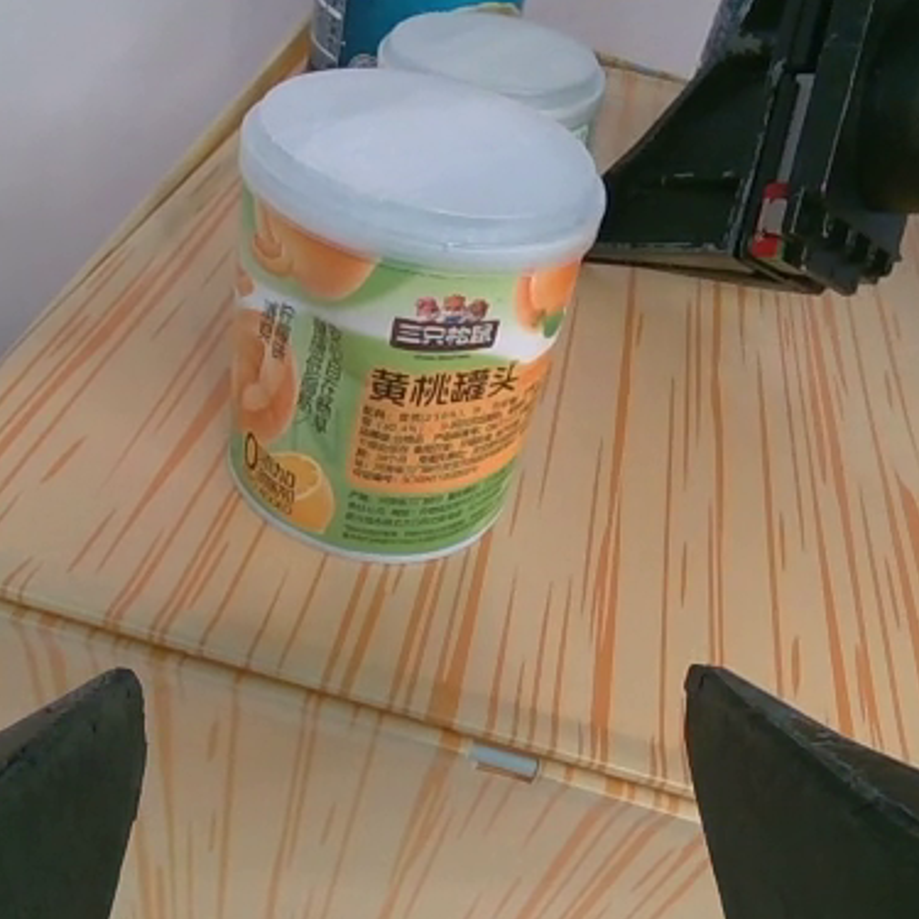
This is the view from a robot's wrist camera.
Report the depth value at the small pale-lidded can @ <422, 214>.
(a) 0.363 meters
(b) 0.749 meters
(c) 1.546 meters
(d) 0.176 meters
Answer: d
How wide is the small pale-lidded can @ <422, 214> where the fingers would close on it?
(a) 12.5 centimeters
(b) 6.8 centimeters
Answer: b
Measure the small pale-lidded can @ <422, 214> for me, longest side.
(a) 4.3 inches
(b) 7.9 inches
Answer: a
